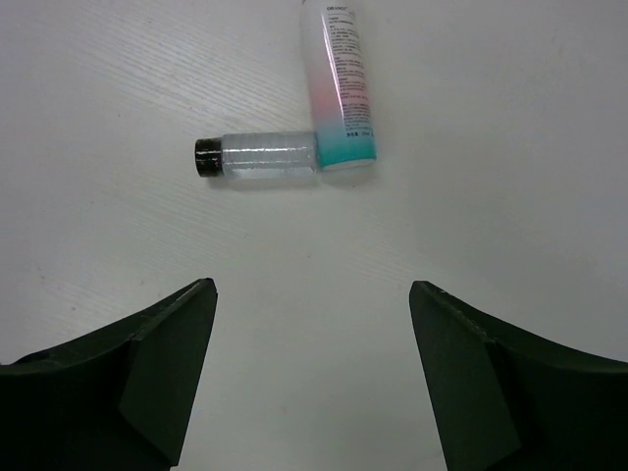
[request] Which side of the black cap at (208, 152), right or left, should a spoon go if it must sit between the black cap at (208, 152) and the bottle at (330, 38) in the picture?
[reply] Right.
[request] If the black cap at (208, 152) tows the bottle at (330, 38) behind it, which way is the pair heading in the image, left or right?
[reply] Left.
